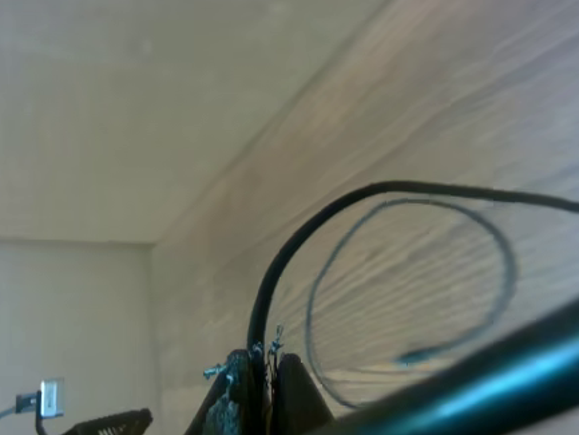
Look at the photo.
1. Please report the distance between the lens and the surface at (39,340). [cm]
99.7 cm
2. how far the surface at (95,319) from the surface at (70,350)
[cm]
9.0 cm
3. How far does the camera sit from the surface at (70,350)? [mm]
1025 mm
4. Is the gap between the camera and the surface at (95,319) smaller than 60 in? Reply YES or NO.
YES
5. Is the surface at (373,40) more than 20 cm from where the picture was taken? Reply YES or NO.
YES
